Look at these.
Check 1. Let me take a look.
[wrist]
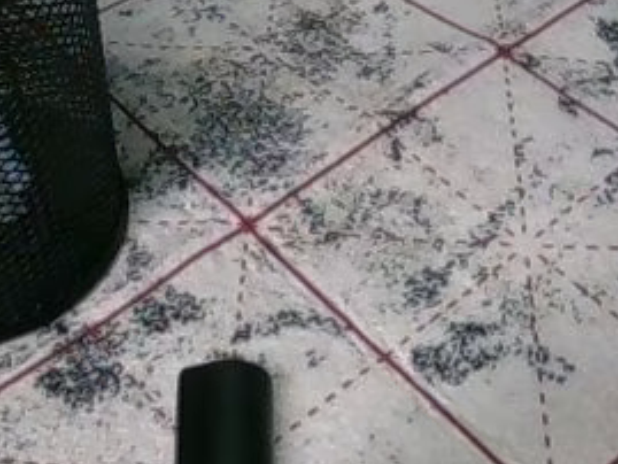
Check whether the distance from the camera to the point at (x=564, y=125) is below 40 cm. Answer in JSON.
{"estimate": true}

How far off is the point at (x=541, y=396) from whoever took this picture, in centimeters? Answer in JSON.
{"estimate_cm": 21.3}

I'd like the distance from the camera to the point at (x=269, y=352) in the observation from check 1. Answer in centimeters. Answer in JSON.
{"estimate_cm": 21.4}

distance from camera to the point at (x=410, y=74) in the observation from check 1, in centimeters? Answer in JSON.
{"estimate_cm": 27.6}

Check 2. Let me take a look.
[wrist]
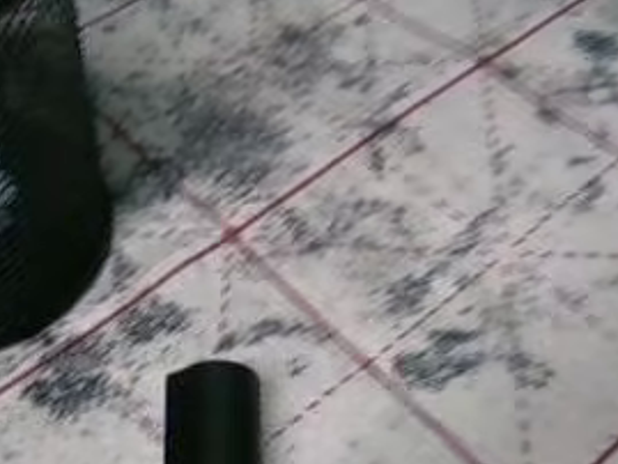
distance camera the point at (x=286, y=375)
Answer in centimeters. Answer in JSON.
{"estimate_cm": 21.5}

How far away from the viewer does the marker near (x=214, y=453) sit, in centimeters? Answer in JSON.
{"estimate_cm": 16.8}

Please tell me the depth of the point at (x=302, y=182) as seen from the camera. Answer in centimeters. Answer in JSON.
{"estimate_cm": 25.2}

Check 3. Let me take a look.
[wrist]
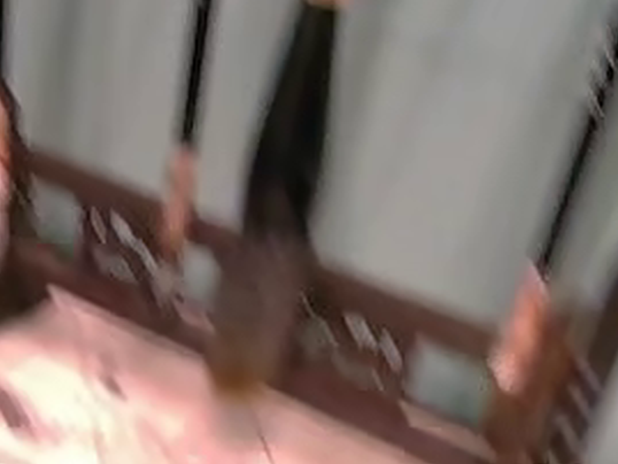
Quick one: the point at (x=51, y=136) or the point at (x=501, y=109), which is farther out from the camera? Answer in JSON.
{"estimate": "point at (x=51, y=136)"}

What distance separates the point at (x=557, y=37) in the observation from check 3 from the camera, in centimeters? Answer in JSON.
{"estimate_cm": 35.5}

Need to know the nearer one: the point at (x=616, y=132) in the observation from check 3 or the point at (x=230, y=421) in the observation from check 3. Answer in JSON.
{"estimate": "point at (x=616, y=132) in the observation from check 3"}

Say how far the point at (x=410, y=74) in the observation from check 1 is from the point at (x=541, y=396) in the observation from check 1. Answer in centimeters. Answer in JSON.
{"estimate_cm": 10.7}

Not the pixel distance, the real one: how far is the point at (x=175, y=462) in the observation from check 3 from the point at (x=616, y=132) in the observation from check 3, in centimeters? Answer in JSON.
{"estimate_cm": 22.6}

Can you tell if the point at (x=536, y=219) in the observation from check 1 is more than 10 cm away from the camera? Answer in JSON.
{"estimate": true}

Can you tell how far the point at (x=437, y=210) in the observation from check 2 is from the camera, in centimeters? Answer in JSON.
{"estimate_cm": 24.9}

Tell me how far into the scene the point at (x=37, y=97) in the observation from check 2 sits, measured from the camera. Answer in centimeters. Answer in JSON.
{"estimate_cm": 17.6}

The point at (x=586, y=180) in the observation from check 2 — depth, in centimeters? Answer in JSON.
{"estimate_cm": 25.8}

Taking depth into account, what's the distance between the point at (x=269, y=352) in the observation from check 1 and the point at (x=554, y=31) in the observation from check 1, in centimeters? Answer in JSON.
{"estimate_cm": 14.5}

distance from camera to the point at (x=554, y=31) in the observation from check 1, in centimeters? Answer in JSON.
{"estimate_cm": 29.0}

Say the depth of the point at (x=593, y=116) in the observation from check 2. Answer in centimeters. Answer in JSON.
{"estimate_cm": 27.4}

